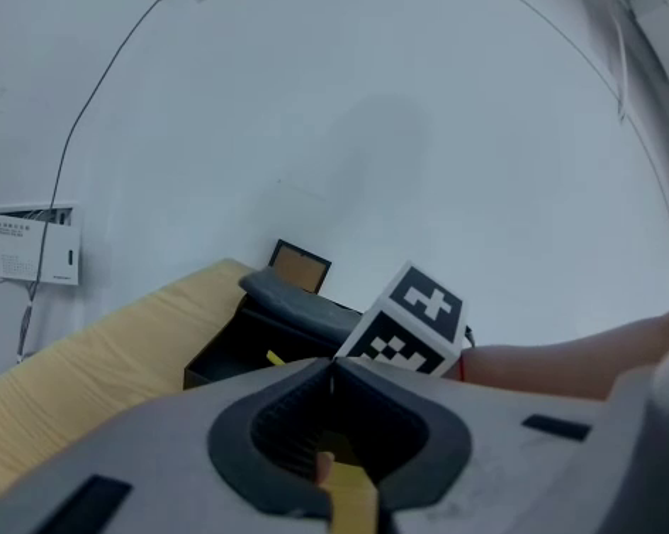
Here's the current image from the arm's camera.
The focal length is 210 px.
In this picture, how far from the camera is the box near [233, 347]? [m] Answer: Looks like 0.243 m.
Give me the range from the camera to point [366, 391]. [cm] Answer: 8.2 cm.
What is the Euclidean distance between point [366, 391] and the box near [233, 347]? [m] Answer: Somewhere around 0.218 m.
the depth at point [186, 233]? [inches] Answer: Its depth is about 21.0 in.
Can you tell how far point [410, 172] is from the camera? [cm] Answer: About 50.2 cm from the camera.
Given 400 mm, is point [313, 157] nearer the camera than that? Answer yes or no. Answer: No
